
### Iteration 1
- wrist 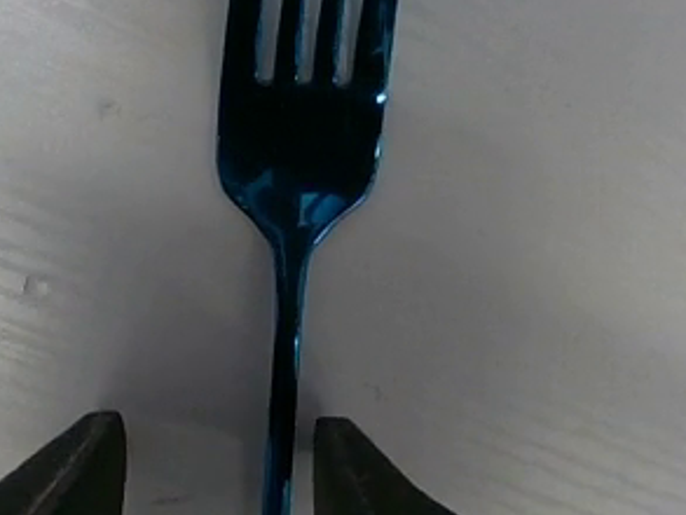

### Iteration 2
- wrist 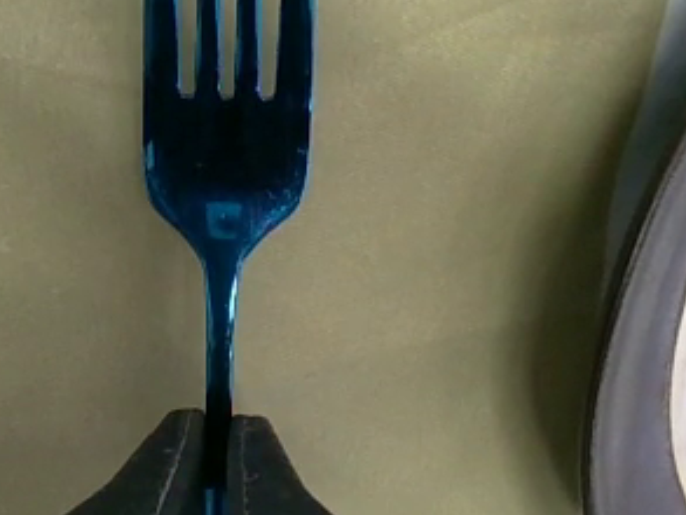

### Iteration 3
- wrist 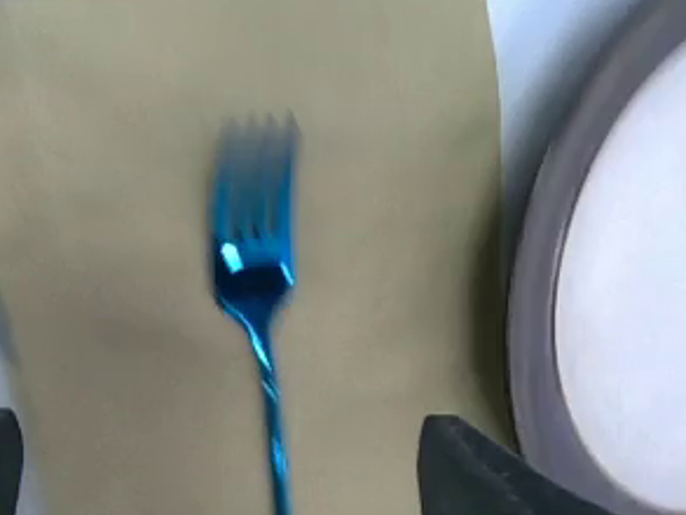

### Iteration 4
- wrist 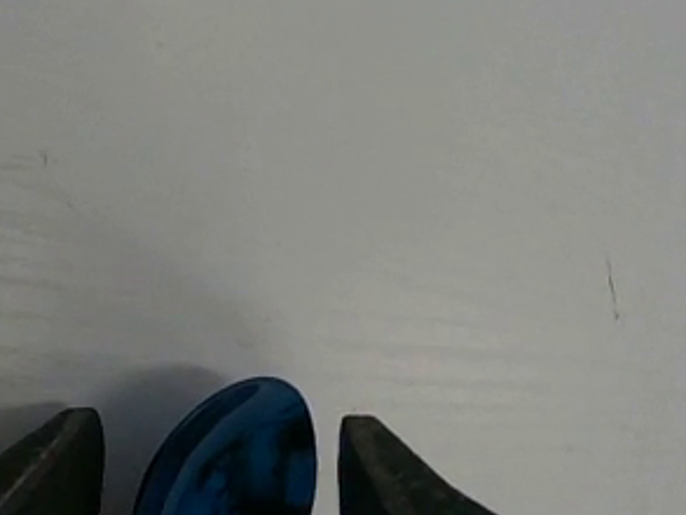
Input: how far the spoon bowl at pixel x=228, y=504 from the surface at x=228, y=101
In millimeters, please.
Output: around 72 mm
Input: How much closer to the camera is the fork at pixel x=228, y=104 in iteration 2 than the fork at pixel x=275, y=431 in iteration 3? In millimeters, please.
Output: 130 mm
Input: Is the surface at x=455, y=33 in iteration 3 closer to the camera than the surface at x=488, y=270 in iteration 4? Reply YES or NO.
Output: NO
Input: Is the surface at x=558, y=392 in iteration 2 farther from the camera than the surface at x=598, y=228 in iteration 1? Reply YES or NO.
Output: YES
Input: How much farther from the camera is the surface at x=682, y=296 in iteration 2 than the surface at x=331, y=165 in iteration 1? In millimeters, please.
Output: 36 mm
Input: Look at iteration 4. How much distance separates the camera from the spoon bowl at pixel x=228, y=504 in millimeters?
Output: around 140 mm
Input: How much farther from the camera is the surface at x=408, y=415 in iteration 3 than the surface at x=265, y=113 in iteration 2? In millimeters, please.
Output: 150 mm
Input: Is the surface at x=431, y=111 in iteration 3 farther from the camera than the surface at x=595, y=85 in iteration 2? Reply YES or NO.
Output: YES
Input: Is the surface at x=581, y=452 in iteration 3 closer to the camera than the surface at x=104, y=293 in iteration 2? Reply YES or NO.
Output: NO
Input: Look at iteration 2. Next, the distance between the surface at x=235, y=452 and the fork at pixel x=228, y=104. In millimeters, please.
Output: around 47 mm
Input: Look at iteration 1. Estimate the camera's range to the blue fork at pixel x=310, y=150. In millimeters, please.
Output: around 133 mm
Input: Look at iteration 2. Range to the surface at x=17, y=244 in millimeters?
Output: around 133 mm
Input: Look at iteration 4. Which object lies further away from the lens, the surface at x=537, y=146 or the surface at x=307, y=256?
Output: the surface at x=537, y=146
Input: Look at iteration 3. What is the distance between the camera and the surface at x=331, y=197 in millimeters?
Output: around 249 mm
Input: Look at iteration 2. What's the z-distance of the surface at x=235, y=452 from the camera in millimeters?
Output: around 122 mm
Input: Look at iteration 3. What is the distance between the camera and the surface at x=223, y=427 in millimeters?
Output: around 246 mm
